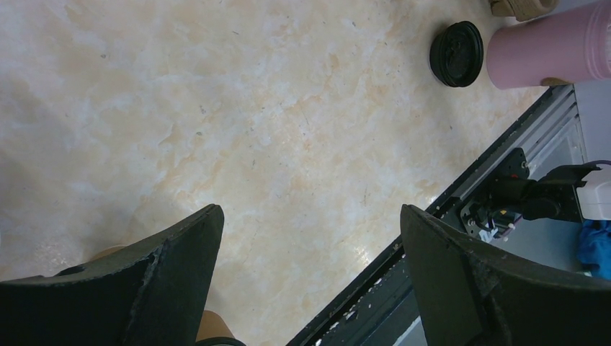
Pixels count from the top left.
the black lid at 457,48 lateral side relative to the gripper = right
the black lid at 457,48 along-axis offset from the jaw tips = 14.2 inches
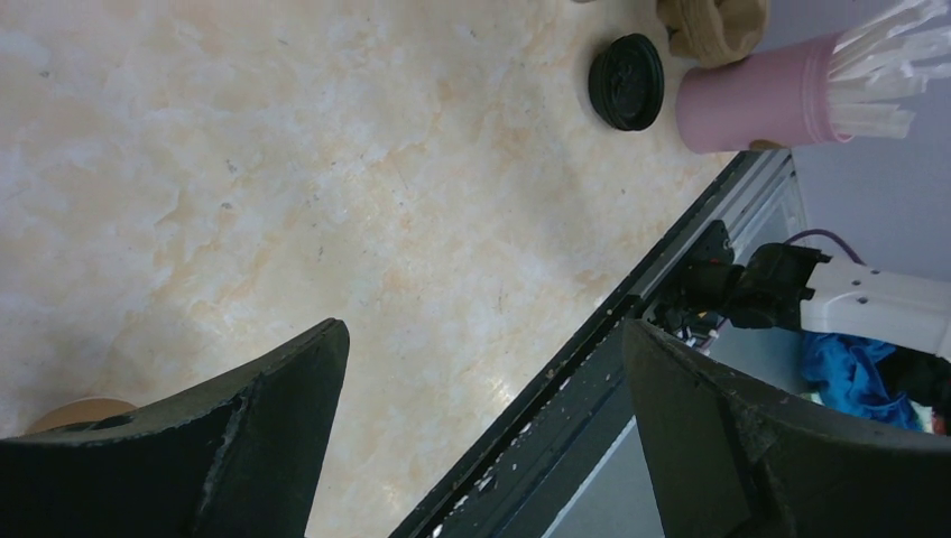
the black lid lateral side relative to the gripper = right
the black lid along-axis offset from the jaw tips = 15.0 inches
